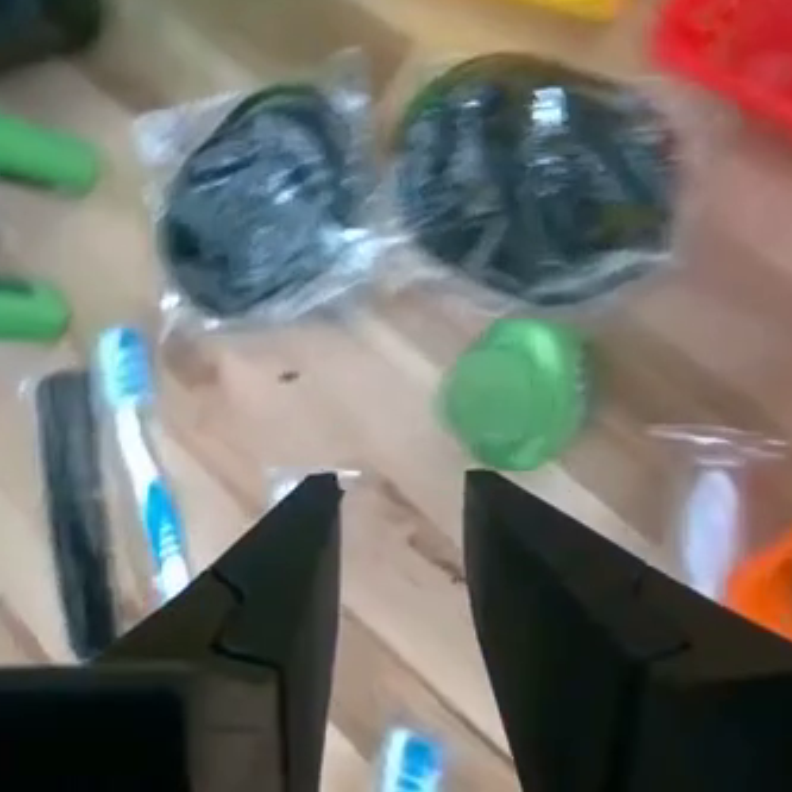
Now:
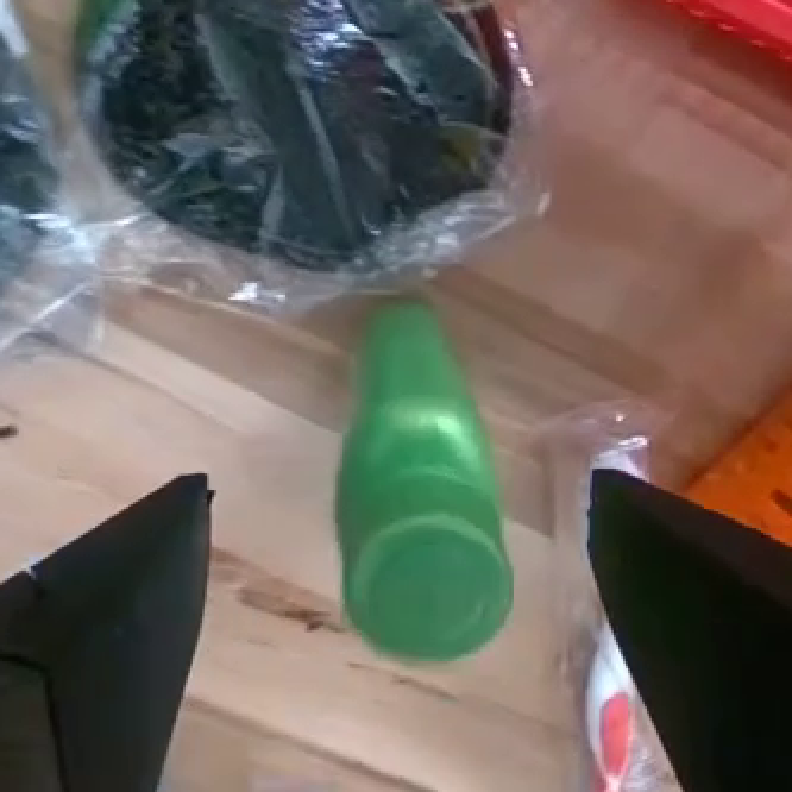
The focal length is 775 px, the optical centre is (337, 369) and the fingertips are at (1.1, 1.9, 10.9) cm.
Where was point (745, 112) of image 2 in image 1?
out of view
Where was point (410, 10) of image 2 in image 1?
[606, 130]
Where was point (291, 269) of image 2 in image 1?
[494, 289]
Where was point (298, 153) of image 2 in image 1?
[509, 209]
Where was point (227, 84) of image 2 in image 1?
[474, 162]
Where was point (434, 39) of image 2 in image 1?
[621, 151]
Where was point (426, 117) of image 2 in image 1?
[605, 198]
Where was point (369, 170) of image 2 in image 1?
[556, 227]
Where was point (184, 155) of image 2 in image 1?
[440, 204]
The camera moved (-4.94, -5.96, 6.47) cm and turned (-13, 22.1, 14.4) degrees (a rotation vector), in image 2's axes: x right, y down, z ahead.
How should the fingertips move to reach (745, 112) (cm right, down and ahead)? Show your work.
Same point in image 1: out of view, so can't triangulate
Estimated depth ~ 17.2 cm
Right of the camera = (x - centre x) * depth / focal length = (745 - 337) * 17.2 / 775 = 9.1 cm
Down from the camera = (y - centre y) * depth / focal length = (112 - 369) * 17.2 / 775 = -5.7 cm
Offset = (right, down, depth) - fingertips = (9.1, -5.7, 17.2) - (1.1, 1.9, 10.9) = (8.0, -7.6, 6.3) cm
Is that point where the fingertips would close? no
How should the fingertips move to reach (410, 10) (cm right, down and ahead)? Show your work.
Same point in image 1: (606, 130)
Lens distortion: small
Without the rotation = (606, 130) rotated by (13, -22.1, -14.4) degrees = (216, -92)
Disparity in x = 216 - 410 = -194 px
Pixels from centre = 216 - 337 = -121 px
Depth = (focal length * move right - pixels from centre * move ahead) / disparity = (775 * (-4.94) - (-121) * 6.47) / (-194) = (-3828.5 - (-782.87)) / (-194) = -3045.63 / (-194) = 15.7 cm
Right of the camera = (x - centre x) * depth / focal length = (410 - 337) * 15.7 / 775 = 1.5 cm
Down from the camera = (y - centre y) * depth / focal length = (10 - 369) * 15.7 / 775 = -7.3 cm
Offset = (right, down, depth) - fingertips = (1.5, -7.3, 15.7) - (1.1, 1.9, 10.9) = (0.4, -9.2, 4.8) cm
Is that point where the fingertips would close? no
